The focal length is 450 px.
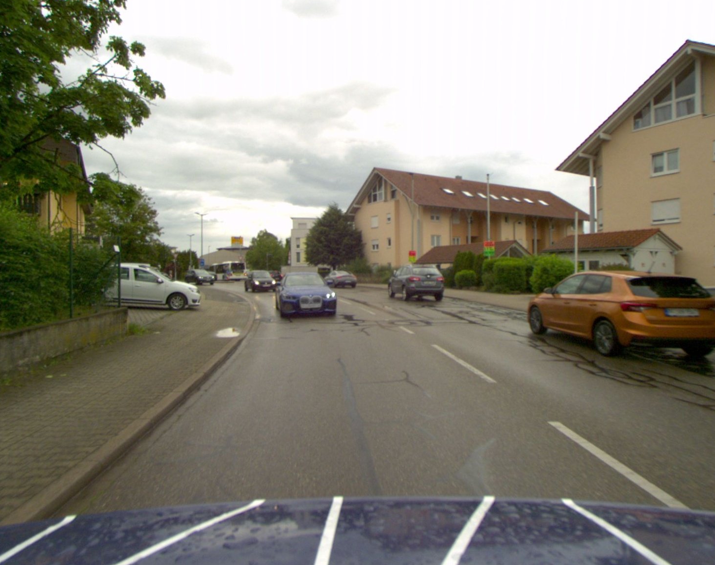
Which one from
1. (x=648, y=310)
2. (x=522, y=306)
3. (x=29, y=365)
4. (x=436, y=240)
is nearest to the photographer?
(x=29, y=365)

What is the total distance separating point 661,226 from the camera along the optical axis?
26163 mm

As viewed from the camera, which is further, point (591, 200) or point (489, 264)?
point (591, 200)

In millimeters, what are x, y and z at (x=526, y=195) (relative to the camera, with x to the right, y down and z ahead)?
(22512, -11622, 60599)

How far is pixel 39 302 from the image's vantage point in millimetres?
7103

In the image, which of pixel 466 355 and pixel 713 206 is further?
pixel 713 206

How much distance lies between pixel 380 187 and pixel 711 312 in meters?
47.1

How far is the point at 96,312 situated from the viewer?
8500 millimetres

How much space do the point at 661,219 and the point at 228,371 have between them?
27.5 meters

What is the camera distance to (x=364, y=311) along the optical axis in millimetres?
16464

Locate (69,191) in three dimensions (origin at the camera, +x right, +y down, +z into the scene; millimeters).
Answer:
(-7171, -2254, 10750)

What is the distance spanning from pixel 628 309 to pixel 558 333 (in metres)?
2.15

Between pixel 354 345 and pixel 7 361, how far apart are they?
19.8 ft

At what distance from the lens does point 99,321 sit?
8404 mm

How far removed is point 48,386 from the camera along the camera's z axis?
20.0 ft

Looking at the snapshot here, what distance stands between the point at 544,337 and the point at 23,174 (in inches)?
480

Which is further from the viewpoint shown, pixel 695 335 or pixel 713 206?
pixel 713 206

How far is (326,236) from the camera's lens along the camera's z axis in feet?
170

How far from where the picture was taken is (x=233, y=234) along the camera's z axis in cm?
6976

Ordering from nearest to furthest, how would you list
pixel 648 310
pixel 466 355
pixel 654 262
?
pixel 648 310 < pixel 466 355 < pixel 654 262

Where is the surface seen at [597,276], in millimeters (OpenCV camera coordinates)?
(11273, -300, 21584)

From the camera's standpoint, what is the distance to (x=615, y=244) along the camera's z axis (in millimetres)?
23450

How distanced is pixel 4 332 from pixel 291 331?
6590 mm
